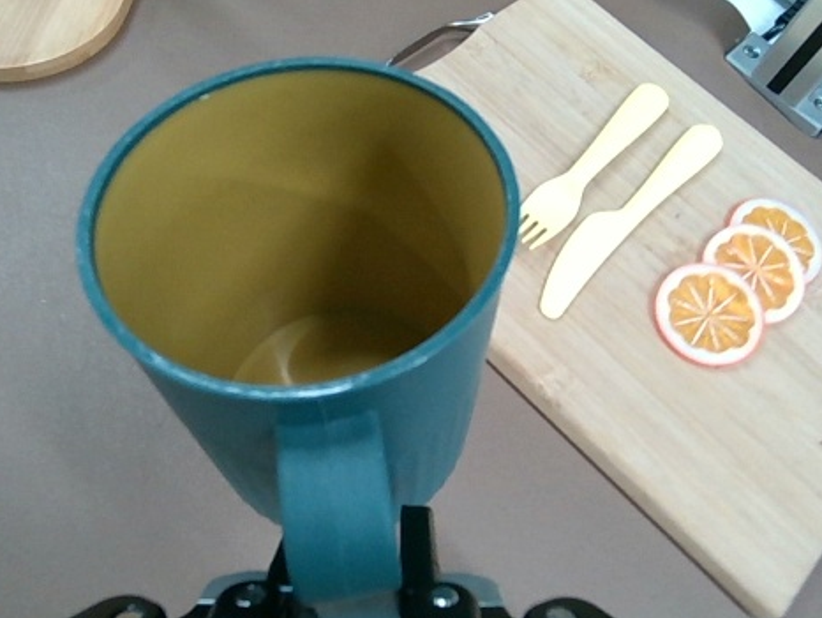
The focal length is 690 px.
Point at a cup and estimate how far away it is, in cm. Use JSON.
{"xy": [298, 232], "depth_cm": 20.4}
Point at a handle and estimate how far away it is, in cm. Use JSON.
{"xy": [702, 140], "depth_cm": 40.5}
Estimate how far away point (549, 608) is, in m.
0.11
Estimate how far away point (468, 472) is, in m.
0.32
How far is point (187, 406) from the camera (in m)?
0.13
